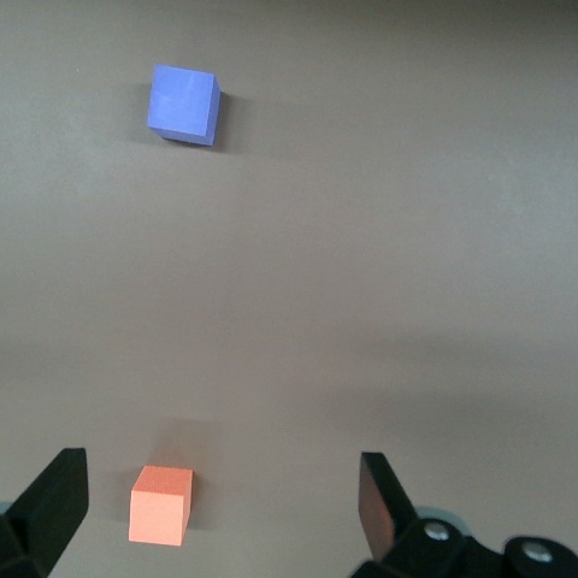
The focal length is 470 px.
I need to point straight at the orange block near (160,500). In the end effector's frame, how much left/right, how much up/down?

Left: 0.096 m, down: 0.218 m

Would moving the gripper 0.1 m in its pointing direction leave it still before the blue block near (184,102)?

Yes

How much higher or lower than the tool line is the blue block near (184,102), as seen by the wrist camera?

Up: 0.209 m

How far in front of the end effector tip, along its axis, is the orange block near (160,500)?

0.339 m

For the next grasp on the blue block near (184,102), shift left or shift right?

Left

